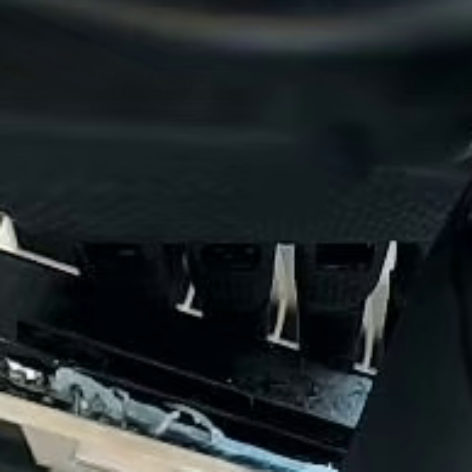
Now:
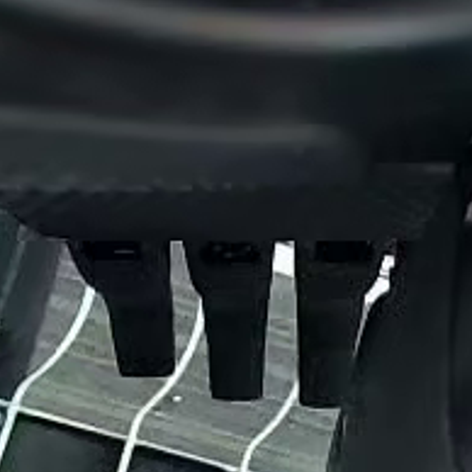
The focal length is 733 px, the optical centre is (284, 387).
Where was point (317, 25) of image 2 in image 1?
on the gripper
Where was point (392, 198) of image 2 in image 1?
on the gripper
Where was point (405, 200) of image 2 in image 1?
on the gripper
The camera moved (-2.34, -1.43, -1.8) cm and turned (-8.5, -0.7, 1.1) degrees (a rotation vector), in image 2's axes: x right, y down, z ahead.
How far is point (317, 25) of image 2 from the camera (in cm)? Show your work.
In image 1: it moves with the camera, so can't triangulate
Estimated depth ≈ 5.2 cm
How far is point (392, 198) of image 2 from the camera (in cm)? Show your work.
In image 1: it moves with the camera, so can't triangulate
Estimated depth ≈ 8.8 cm
